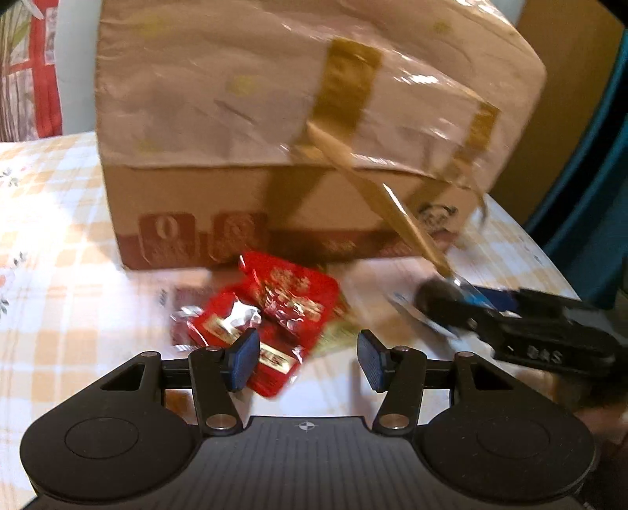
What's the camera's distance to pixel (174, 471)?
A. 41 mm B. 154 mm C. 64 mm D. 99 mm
A
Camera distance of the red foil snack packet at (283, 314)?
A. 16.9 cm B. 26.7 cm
A
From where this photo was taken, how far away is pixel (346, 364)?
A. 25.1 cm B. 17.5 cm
B
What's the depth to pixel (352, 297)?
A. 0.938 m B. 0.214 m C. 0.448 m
B
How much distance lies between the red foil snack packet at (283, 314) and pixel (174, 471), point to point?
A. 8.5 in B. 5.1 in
B
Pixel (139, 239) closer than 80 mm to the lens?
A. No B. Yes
A
